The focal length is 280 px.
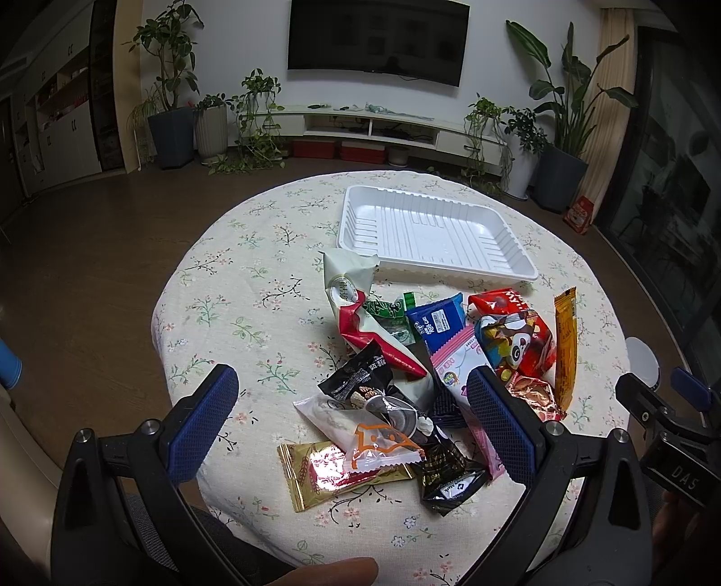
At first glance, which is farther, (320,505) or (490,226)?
(490,226)

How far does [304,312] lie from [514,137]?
218.1cm

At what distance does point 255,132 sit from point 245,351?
1.98 m

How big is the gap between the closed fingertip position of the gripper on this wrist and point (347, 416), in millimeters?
67

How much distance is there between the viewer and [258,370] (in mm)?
224

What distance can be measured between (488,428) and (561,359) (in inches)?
6.88

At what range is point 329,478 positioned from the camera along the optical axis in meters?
0.16

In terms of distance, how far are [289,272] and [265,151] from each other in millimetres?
1871

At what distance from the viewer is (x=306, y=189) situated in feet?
1.62

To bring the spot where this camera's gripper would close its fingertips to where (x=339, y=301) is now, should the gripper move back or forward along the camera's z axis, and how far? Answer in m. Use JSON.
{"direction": "forward", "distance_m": 0.082}

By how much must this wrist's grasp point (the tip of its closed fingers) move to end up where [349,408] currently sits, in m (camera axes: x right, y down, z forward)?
(-0.001, 0.046, 0.047)

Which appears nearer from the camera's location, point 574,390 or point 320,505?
point 320,505

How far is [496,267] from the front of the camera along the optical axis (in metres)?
0.36

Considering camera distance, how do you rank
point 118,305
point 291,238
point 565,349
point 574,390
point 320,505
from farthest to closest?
point 118,305 → point 291,238 → point 574,390 → point 565,349 → point 320,505

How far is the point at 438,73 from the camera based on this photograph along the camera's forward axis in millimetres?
1579

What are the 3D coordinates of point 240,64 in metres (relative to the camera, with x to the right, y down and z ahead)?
(-0.893, -1.795, 1.550)

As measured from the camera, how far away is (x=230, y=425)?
18.3cm

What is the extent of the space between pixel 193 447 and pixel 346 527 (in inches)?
5.49

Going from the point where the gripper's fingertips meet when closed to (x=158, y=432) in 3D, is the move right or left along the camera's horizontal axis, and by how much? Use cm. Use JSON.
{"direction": "left", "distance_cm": 5.5}

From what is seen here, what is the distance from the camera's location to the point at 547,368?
231 millimetres

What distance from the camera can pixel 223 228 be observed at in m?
0.38

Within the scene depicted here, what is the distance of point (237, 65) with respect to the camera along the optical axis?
61.12 inches

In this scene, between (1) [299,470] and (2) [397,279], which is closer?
(1) [299,470]

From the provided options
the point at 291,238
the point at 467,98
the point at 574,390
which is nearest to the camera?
the point at 574,390

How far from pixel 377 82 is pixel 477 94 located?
80.7cm

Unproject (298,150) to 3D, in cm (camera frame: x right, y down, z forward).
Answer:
(-41.5, -108.3, 196.8)

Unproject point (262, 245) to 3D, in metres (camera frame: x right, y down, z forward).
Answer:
(-0.119, -0.058, 0.355)
